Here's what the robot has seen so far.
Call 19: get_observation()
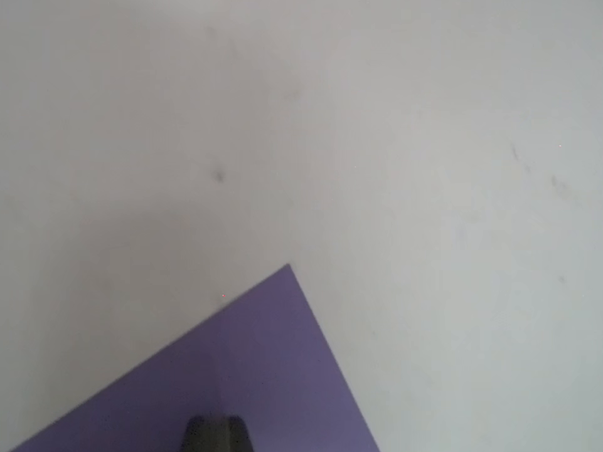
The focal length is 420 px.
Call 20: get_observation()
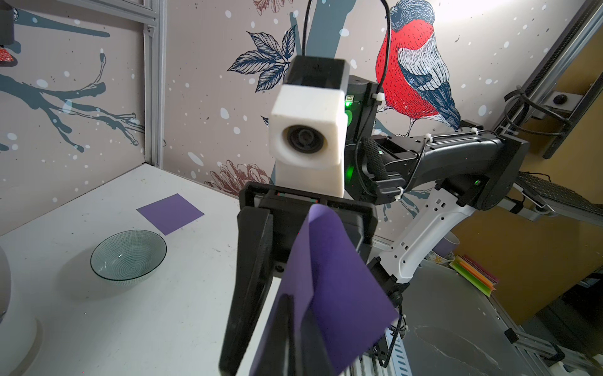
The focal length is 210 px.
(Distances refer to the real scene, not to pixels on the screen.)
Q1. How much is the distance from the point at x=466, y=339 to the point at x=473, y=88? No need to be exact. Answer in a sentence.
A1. The point at x=466, y=339 and the point at x=473, y=88 are 64 cm apart.

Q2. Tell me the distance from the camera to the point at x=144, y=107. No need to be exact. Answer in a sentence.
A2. In this image, the depth of the point at x=144, y=107 is roughly 71 cm.

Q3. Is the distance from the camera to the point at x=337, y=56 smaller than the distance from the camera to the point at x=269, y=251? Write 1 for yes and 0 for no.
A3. 0

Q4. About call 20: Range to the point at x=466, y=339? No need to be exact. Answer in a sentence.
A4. The camera sees the point at x=466, y=339 at a depth of 56 cm.

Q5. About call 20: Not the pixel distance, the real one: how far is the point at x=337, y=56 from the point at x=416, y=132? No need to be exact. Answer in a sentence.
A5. The Euclidean distance from the point at x=337, y=56 to the point at x=416, y=132 measures 32 cm.

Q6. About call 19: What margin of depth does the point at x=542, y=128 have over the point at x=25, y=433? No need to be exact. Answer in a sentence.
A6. The camera's distance to the point at x=542, y=128 is greater than its distance to the point at x=25, y=433 by 7 cm.

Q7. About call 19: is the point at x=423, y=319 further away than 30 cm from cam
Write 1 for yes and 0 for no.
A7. 0

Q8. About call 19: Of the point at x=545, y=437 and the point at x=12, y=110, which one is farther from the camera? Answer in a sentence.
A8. Of the point at x=12, y=110 and the point at x=545, y=437, the camera is farther from the point at x=545, y=437.

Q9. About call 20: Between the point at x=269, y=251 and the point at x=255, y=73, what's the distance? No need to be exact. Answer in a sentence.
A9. Measured point to point, the point at x=269, y=251 and the point at x=255, y=73 are 61 cm apart.

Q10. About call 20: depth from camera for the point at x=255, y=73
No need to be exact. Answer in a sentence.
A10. The distance from the camera to the point at x=255, y=73 is 63 cm.

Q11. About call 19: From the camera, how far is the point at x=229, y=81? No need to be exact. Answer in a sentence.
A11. The point at x=229, y=81 sits 10 cm from the camera.

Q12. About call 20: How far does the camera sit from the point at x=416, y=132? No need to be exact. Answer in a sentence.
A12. The picture puts the point at x=416, y=132 at a depth of 65 cm.

